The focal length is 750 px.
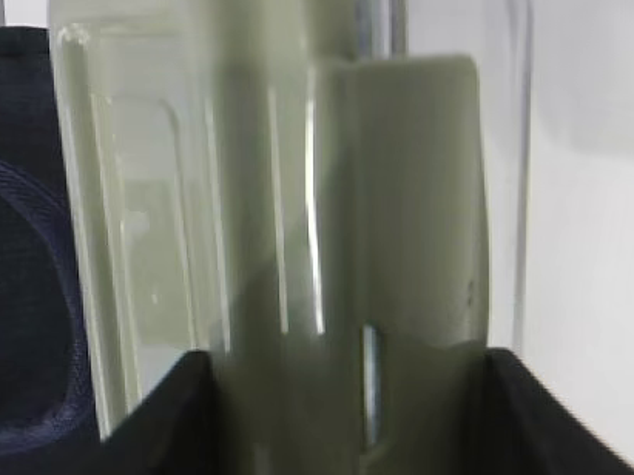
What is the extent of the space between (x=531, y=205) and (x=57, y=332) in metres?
0.201

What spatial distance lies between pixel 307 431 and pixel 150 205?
0.051 m

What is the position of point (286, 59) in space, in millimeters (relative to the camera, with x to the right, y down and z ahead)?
(-4, -22, 92)

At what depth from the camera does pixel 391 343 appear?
9.7 centimetres

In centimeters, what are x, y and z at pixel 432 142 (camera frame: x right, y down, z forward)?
(1.4, -1.2, 9.3)

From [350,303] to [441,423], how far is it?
0.024 meters

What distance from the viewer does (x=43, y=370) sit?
0.322m

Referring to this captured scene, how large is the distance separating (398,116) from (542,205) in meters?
0.171

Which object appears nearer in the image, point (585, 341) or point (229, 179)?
point (229, 179)

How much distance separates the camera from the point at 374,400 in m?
0.098

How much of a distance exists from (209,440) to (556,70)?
18.1 cm

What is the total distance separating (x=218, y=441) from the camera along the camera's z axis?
0.351 feet

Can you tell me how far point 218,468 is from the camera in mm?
107

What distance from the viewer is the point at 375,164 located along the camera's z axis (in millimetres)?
91

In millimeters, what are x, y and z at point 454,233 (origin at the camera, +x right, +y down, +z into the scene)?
(18, -1, 97)

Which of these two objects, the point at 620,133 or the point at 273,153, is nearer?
the point at 273,153

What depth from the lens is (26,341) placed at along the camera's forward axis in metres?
0.319

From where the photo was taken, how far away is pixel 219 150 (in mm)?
98

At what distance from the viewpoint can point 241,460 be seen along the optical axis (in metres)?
0.109

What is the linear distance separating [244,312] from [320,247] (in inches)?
0.63
